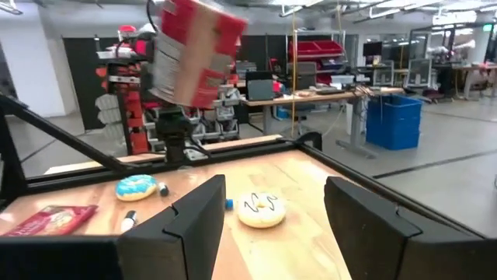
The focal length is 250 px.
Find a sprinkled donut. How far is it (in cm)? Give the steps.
Pixel: (261, 207)
Edge pixels: (238, 210), (284, 210)
Apparent span = 284 - 238 = 46 px
Real span ~ 7.9 cm
Distance = focal length * real span / apparent span = 250 * 7.9 / 46 = 42.9 cm
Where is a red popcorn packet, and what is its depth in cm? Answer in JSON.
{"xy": [57, 220], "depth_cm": 44.4}
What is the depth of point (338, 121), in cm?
433.3
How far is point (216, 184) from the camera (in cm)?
9.3
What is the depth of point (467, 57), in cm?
513.1
